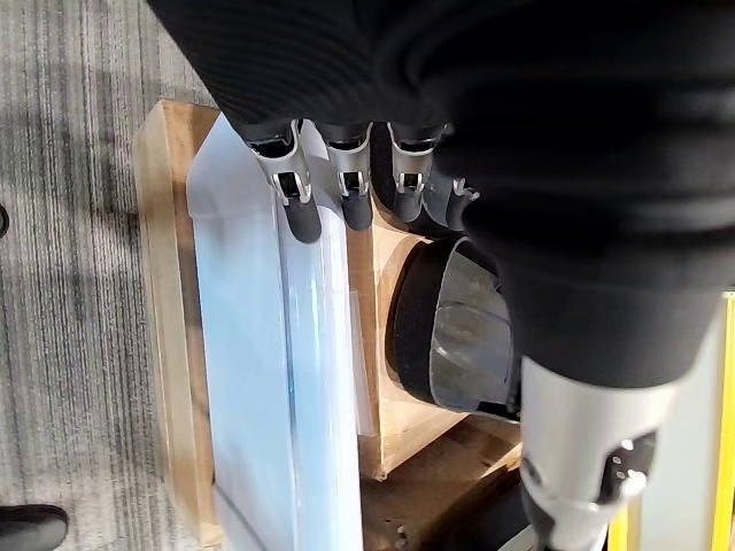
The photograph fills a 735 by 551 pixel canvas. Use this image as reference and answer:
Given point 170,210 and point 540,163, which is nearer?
point 540,163

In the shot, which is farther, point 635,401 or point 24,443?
point 24,443

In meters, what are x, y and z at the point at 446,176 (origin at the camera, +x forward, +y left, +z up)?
(0.069, -0.014, 0.023)

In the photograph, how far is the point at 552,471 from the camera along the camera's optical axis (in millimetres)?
70

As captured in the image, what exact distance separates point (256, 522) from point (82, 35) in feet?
2.069

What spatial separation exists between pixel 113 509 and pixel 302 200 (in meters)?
0.605

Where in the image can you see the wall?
(248,379)

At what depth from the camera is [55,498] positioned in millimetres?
464

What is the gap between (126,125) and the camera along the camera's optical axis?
50.7cm

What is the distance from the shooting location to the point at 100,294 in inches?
19.39

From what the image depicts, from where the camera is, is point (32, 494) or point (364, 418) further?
point (32, 494)

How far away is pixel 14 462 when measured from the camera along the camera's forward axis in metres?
0.438

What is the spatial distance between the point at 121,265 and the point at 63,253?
0.208ft

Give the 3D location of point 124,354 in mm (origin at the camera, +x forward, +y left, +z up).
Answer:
(511, 355, -82)

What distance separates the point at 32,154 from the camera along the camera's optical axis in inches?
17.57

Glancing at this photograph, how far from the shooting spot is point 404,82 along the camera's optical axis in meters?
0.062

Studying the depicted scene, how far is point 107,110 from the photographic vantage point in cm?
49.2

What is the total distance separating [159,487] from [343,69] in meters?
0.658
